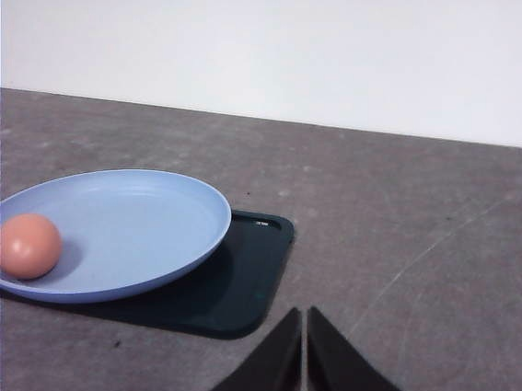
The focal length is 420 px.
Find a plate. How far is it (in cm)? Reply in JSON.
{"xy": [135, 229], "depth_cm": 37.8}
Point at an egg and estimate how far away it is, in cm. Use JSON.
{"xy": [29, 236], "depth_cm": 29.9}
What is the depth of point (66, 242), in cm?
35.5
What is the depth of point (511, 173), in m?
0.60
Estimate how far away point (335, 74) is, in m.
0.69
